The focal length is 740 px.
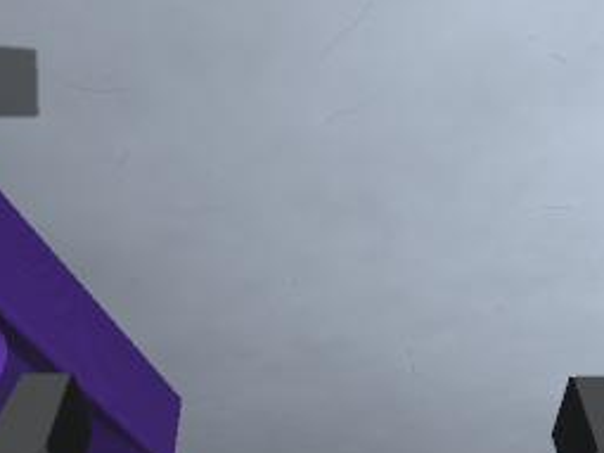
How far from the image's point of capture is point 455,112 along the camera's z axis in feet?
0.843

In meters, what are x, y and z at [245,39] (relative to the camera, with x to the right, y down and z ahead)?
(-0.018, -0.058, 0.236)

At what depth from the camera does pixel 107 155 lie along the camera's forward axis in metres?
0.277

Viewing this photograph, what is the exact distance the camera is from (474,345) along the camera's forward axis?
37.4 centimetres

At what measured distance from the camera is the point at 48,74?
24.9 centimetres

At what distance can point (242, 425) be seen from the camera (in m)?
0.451

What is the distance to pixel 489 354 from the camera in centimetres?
38.1

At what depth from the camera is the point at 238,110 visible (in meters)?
0.259

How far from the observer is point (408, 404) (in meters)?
0.425

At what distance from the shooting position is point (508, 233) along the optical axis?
0.306 m
